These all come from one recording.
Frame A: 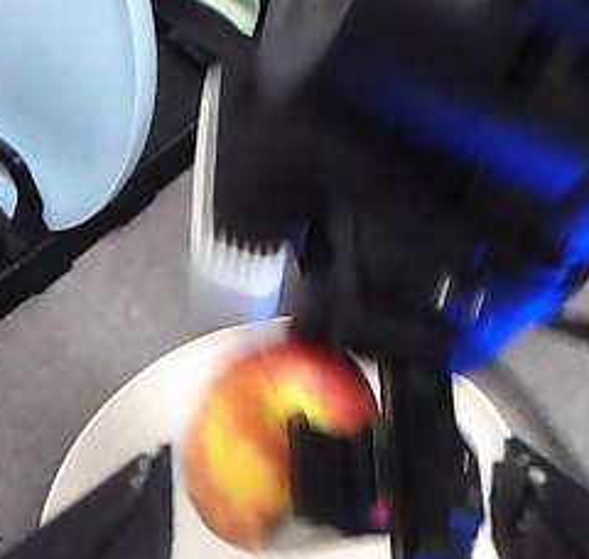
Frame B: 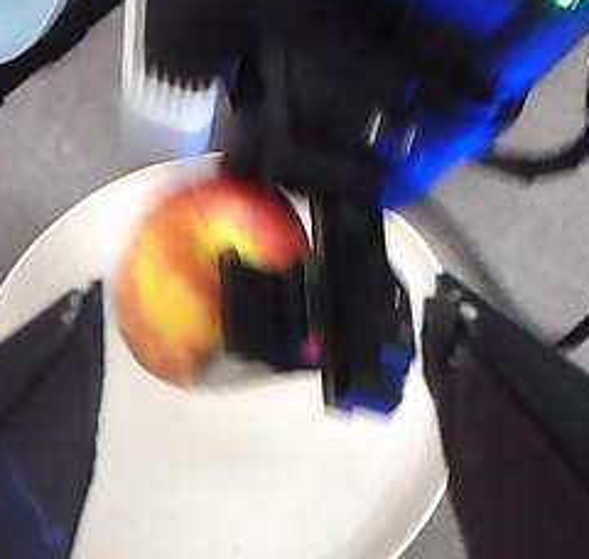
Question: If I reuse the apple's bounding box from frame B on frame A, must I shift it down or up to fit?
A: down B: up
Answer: A

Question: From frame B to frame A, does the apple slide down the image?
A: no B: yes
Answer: B

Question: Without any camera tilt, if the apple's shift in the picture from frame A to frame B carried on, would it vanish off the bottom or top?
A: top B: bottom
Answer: A

